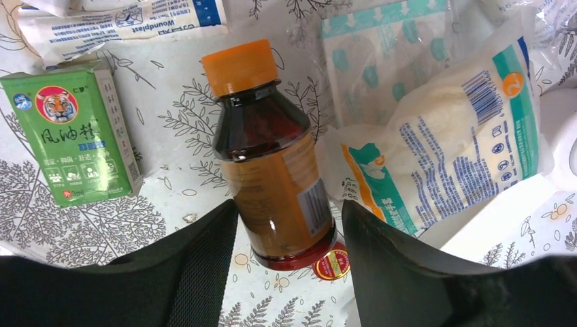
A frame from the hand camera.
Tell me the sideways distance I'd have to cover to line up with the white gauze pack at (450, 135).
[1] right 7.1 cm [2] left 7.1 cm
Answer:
1
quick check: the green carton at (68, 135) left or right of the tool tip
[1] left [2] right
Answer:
1
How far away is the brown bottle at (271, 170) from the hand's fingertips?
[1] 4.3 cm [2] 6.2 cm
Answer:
1
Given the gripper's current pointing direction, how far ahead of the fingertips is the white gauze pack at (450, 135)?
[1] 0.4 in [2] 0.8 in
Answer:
1
